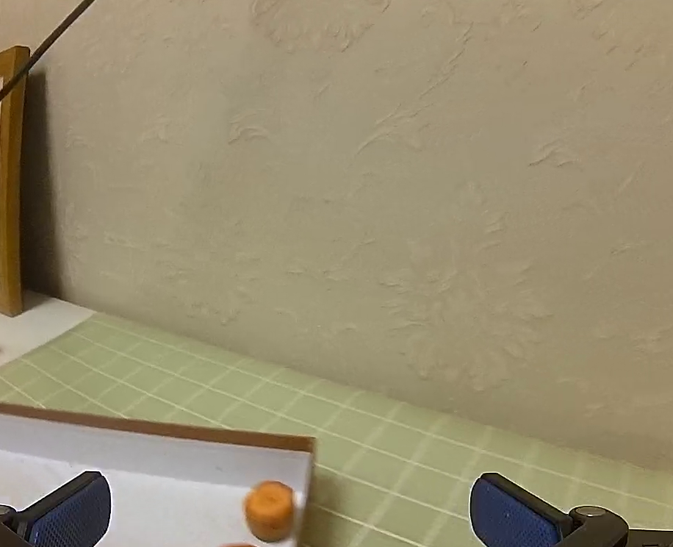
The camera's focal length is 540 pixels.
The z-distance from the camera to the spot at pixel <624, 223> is 34.9 cm.
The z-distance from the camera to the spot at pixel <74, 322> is 60.1 cm.
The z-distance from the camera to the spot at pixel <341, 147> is 44.3 cm.
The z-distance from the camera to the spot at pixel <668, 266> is 33.9 cm.
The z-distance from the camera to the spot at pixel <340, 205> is 45.8 cm.
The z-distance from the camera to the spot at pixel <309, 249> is 48.4 cm.
